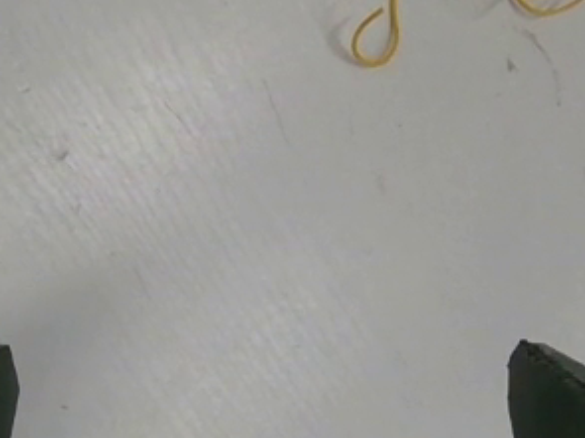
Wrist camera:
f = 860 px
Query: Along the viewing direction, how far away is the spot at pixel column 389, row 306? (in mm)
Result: 331 mm from the camera.
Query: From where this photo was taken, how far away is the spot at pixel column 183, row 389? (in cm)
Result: The depth is 29.7 cm.
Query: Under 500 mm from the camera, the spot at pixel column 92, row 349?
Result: yes
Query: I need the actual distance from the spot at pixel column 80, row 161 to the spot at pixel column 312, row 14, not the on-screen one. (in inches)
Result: approx 3.9 in
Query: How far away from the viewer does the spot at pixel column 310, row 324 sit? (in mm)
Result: Its depth is about 317 mm.
